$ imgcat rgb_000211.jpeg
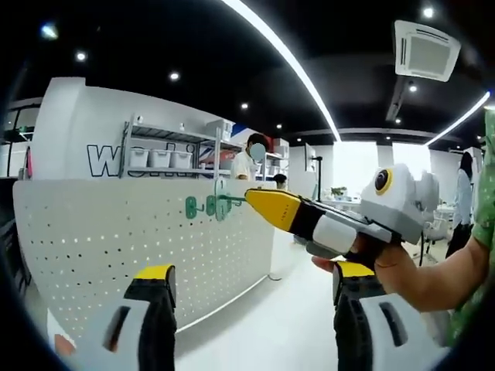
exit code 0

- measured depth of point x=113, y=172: 1771 mm.
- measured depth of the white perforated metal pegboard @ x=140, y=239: 222 mm.
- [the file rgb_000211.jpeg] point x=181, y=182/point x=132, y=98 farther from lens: Point x=132, y=98.
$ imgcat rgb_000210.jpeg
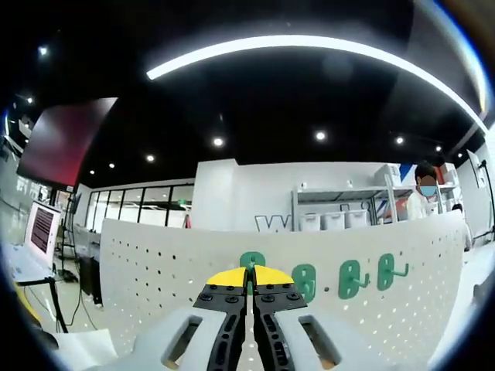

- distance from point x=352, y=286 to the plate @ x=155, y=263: 246 mm.
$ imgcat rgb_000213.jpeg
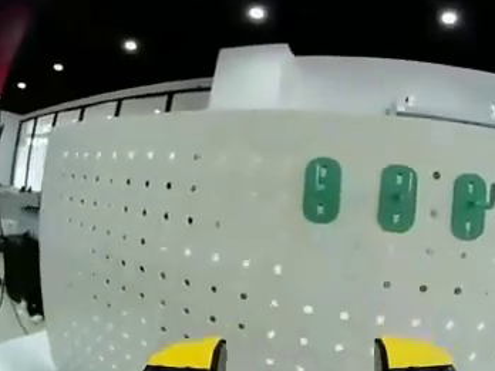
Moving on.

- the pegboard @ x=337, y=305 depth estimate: 189 mm.
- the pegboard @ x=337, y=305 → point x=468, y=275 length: 95 mm.
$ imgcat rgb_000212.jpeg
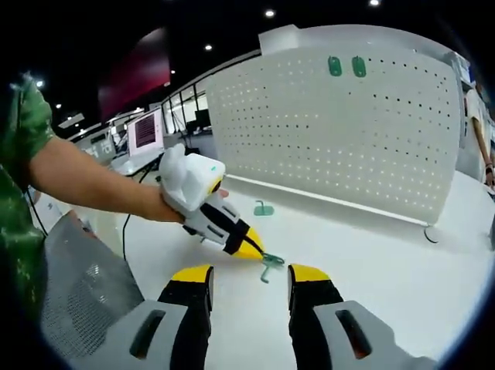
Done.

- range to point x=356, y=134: 267 mm.
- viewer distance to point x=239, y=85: 387 mm.
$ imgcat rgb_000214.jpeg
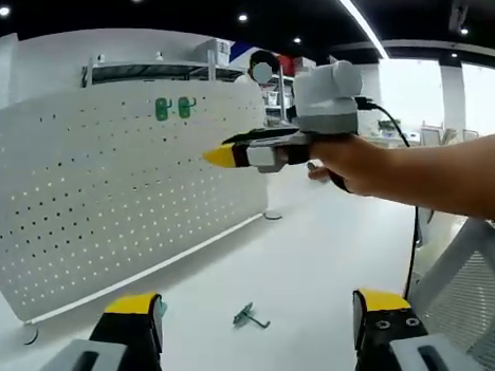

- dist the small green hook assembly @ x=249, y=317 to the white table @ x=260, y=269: 126 mm.
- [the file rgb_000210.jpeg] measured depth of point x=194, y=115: 2365 mm.
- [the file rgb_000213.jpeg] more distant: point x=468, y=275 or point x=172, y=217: Point x=172, y=217.
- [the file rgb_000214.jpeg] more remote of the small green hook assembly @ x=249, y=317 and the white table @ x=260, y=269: The white table.
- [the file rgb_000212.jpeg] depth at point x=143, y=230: 363 mm.
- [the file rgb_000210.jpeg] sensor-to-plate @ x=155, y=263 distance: 182 mm.
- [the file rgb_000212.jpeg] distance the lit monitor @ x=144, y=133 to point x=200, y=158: 797 mm.
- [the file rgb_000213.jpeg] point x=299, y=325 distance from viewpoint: 198 mm.
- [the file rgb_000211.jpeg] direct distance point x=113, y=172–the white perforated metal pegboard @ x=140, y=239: 2445 mm.
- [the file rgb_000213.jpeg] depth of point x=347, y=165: 195 mm.
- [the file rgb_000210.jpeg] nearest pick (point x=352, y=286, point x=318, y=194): Point x=352, y=286.
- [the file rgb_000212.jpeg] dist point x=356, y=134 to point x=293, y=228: 234 mm.
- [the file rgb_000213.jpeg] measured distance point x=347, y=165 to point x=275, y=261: 84 mm.
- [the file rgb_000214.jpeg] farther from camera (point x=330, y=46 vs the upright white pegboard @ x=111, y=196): Point x=330, y=46.
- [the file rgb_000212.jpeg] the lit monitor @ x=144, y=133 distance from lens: 727 mm.
